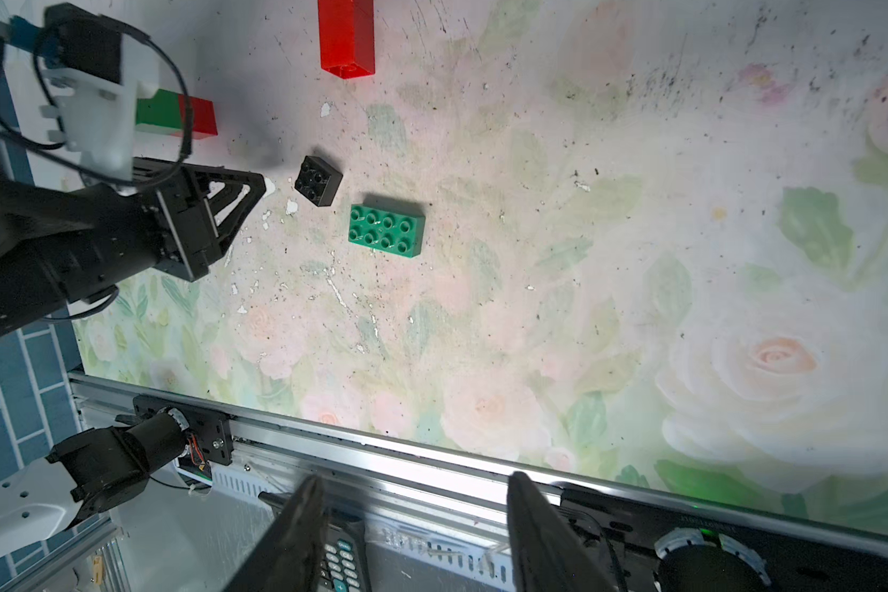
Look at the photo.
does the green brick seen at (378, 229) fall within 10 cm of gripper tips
Nope.
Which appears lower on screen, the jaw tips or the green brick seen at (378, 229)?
The jaw tips.
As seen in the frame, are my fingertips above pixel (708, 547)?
Yep.
